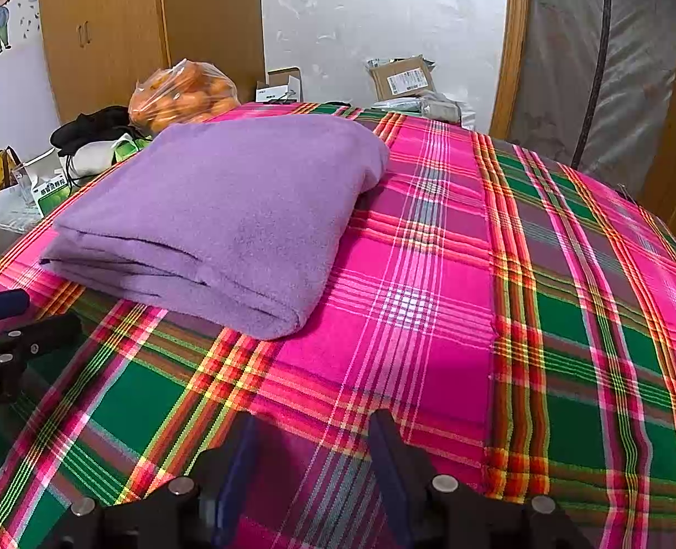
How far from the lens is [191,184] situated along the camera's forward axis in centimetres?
19.0

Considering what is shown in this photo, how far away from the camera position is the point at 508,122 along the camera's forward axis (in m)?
1.077

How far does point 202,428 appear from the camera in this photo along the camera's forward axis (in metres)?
0.116

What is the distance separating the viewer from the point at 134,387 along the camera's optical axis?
12.7cm

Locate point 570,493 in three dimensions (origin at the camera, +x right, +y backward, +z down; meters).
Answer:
(0.101, -0.094, 0.085)

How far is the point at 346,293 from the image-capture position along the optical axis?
17.6 cm

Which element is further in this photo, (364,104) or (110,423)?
(364,104)

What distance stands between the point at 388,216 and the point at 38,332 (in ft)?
0.746

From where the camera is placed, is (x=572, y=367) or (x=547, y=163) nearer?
(x=572, y=367)

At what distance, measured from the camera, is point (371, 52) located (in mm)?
1117

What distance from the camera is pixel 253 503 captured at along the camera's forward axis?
9.5 centimetres

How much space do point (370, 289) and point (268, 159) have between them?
105 millimetres

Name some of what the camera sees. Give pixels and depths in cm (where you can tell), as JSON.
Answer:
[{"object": "wooden wardrobe", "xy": [107, 27]}, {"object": "plaid tablecloth", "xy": [483, 331], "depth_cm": 16.1}]

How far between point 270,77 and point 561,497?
61.95 inches

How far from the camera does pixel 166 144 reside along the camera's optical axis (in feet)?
0.839

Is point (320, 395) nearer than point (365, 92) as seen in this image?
Yes

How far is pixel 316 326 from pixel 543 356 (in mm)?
120

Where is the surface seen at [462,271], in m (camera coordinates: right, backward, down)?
(0.075, -0.197, -0.004)
